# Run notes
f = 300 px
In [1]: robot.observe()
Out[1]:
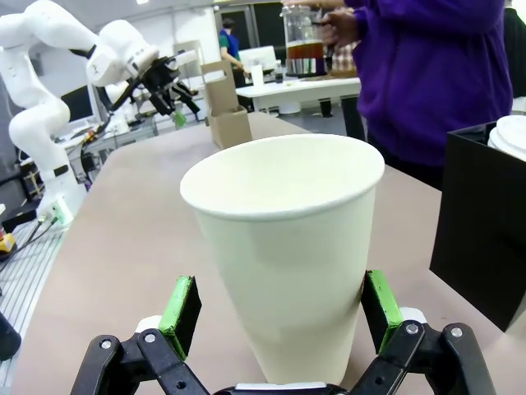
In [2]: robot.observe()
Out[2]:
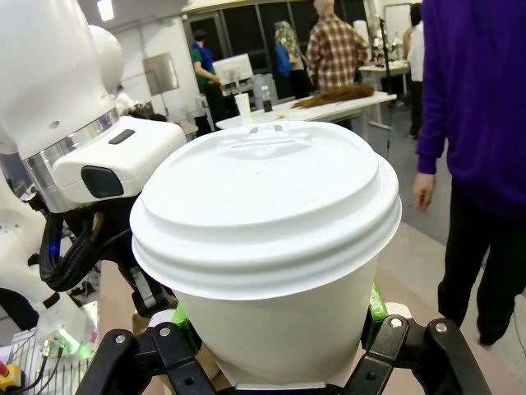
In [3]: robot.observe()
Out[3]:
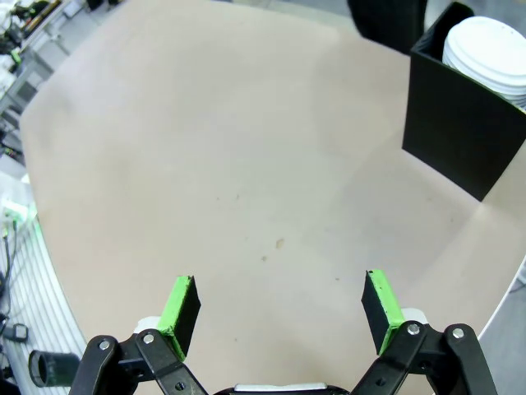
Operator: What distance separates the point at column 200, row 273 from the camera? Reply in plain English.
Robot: About 32.9 centimetres.
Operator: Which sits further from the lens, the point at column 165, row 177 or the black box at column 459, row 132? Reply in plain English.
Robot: Looks like the point at column 165, row 177.
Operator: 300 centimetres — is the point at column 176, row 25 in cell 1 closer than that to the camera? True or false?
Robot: false
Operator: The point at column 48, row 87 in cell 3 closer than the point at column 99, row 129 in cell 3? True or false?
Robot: false
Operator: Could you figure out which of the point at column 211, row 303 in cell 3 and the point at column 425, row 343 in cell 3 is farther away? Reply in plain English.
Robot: I think the point at column 211, row 303 in cell 3.
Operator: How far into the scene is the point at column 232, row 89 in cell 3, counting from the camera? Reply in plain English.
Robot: Somewhere near 42.7 centimetres.
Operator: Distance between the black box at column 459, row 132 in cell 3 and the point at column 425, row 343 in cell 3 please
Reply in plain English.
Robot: The distance is about 20.4 centimetres.
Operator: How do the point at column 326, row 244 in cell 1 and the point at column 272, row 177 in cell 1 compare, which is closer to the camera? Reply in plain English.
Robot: The point at column 326, row 244 in cell 1 is closest.
